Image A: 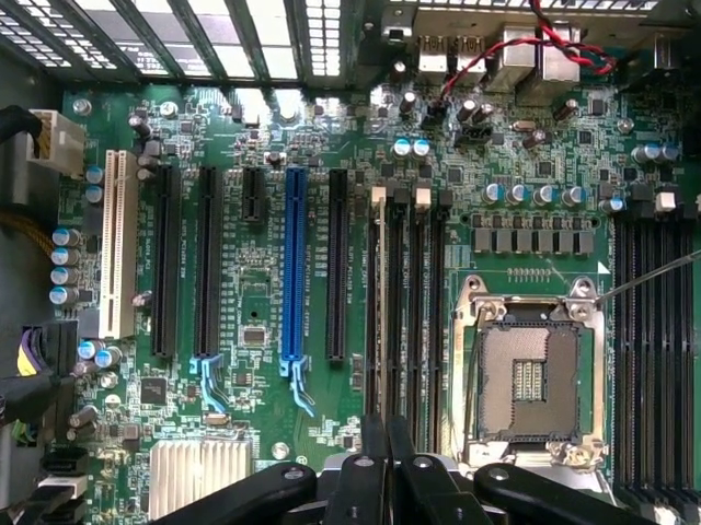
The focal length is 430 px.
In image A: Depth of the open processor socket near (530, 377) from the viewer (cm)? 21.2 cm
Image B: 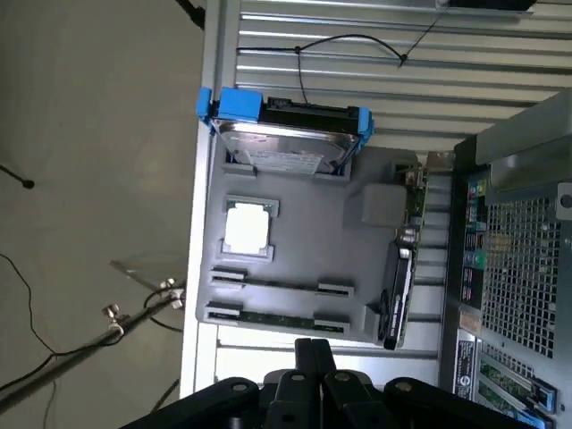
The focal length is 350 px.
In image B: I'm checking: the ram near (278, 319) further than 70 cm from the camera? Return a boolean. False
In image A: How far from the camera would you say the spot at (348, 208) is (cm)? 21.2 cm
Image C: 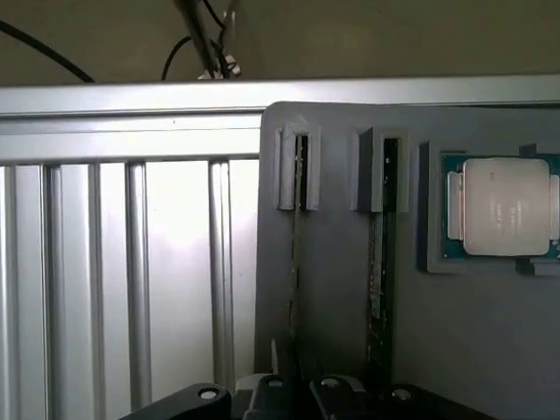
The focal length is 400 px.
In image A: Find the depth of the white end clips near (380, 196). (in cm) 19.5 cm
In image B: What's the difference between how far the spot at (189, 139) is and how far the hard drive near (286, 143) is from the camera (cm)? 99.4 cm
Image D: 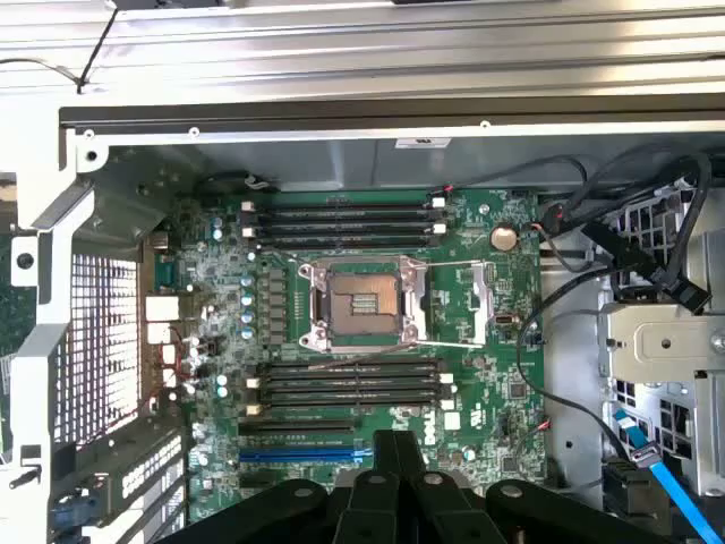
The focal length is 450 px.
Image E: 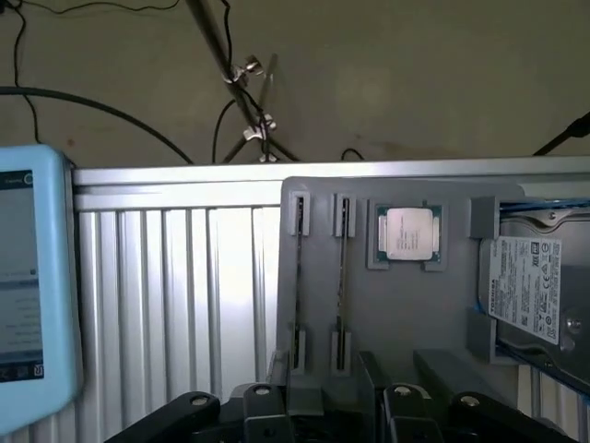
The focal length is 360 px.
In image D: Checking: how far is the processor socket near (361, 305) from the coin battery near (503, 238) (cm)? 12.5 cm
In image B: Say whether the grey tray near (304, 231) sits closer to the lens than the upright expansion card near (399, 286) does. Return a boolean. False
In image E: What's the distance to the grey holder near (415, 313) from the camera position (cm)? 30.6 cm
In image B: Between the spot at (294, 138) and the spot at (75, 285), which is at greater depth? The spot at (75, 285)
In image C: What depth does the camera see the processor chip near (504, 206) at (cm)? 17.7 cm
